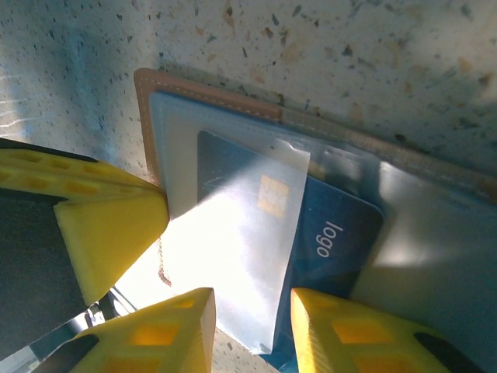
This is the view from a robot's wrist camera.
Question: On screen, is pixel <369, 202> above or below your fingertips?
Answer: Above

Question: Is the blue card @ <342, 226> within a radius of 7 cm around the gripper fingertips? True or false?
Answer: True

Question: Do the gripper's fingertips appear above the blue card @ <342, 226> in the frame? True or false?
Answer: False

